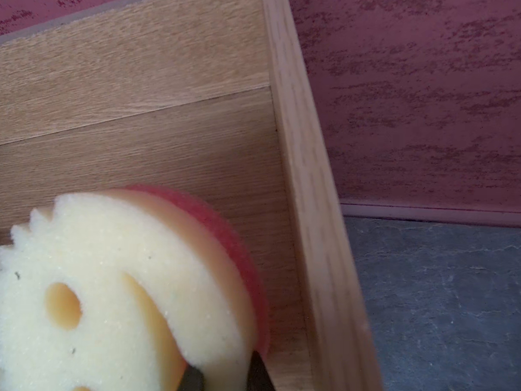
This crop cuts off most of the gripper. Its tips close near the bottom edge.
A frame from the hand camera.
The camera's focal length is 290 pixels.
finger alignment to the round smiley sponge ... 2 cm to the left, 3 cm up
